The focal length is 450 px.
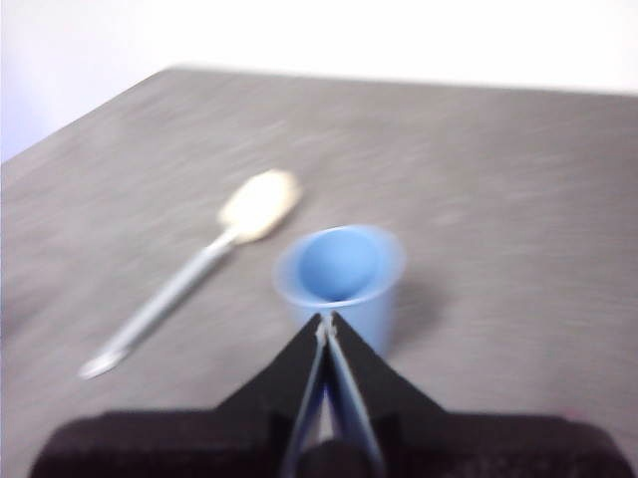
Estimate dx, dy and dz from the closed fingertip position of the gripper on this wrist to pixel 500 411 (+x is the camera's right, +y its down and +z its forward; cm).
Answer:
(13.1, 10.5, 20.5)

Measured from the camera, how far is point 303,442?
0.293 ft

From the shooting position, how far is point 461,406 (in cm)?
34.7

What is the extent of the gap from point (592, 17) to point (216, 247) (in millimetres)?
576

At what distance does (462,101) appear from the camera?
69.7 cm

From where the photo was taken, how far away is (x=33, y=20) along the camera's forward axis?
3.617ft

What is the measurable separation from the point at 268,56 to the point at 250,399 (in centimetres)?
89.9

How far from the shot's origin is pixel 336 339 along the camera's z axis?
111mm

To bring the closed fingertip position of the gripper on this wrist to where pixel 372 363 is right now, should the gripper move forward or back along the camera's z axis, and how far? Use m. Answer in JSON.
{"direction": "back", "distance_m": 0.035}

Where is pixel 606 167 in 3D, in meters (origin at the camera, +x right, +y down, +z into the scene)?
(0.325, -0.082, 0.526)

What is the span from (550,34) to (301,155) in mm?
392

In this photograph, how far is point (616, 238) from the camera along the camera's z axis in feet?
1.463

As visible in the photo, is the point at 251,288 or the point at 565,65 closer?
the point at 251,288

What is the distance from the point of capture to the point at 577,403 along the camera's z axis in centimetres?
33.5

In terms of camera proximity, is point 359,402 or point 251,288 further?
point 251,288

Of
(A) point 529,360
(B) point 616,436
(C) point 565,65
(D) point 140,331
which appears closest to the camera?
(B) point 616,436

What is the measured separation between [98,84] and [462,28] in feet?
2.937

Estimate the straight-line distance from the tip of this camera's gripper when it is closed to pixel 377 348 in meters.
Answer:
0.242

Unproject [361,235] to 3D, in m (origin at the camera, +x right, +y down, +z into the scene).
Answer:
(0.027, -0.002, 0.353)

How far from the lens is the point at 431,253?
471 millimetres

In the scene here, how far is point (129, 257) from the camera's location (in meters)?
0.539

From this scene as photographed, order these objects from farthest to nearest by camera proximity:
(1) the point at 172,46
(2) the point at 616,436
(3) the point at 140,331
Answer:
(1) the point at 172,46 → (3) the point at 140,331 → (2) the point at 616,436

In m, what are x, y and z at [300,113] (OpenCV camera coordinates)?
(-0.044, -0.209, 0.751)

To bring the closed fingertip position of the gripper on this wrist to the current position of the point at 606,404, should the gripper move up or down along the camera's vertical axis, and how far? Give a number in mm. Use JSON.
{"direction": "down", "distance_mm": 97}

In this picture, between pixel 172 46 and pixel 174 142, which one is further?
pixel 172 46

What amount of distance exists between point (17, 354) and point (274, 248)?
27.8 centimetres

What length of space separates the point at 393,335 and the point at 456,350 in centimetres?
5.5
